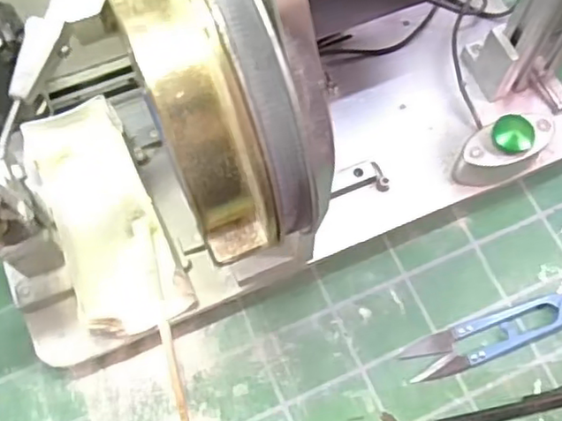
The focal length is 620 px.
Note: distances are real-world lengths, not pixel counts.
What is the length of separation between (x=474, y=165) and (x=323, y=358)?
0.456ft

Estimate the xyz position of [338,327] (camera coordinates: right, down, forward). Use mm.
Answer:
(34, 68, 353)

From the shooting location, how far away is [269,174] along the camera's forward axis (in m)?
0.198

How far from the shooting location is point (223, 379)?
34.3 centimetres

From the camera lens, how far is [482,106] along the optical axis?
1.283 feet

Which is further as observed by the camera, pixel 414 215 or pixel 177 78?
pixel 414 215

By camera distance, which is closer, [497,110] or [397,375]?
[397,375]

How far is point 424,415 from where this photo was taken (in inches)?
13.09

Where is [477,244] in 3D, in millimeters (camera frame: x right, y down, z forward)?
(121, 21, 373)

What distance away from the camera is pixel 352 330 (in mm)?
352

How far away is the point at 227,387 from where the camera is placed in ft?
1.119

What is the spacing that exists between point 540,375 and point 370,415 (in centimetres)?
10.0

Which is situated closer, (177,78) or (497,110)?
(177,78)

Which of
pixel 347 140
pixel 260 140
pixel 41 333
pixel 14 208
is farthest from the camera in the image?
pixel 347 140

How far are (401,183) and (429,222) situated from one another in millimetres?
33

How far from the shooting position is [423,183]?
0.370m

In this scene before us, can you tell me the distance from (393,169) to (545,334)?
13.0cm

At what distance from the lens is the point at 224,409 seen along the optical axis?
336mm

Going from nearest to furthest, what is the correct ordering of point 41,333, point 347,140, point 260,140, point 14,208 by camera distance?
point 260,140
point 14,208
point 41,333
point 347,140

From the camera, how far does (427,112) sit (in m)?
0.389

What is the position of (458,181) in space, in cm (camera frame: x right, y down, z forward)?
(10.6, -1.7, 36.6)

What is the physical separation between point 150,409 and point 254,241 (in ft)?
0.519

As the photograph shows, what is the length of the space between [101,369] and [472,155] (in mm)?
240
